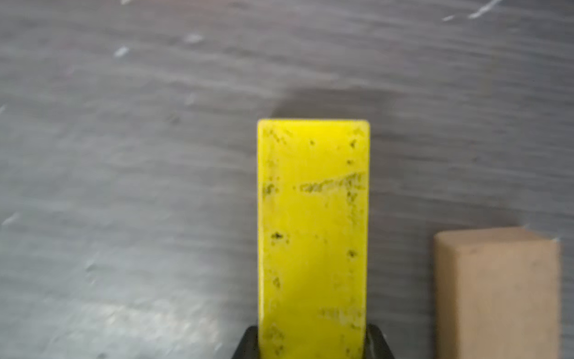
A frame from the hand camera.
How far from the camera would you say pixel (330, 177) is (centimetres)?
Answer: 7.5cm
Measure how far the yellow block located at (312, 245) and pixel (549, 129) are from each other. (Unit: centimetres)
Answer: 8.1cm
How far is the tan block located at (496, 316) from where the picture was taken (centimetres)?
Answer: 8.2cm
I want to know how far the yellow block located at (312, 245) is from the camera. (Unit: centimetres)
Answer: 7.7cm
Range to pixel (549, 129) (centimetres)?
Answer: 8.7cm
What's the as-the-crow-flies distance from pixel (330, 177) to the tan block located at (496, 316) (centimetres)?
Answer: 6.0cm
